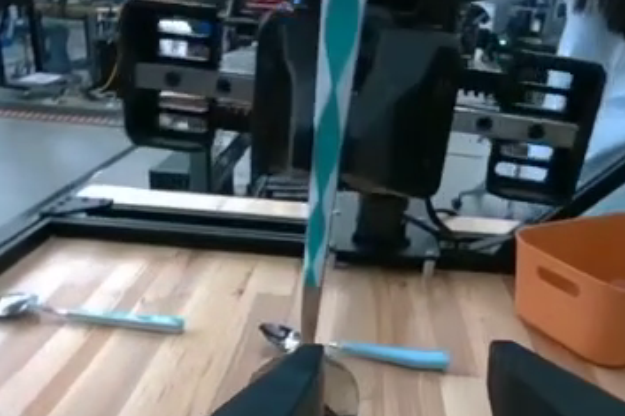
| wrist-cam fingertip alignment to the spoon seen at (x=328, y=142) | Left: 1.9cm / up: 3.6cm |
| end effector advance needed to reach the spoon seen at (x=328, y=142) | 5.4cm |
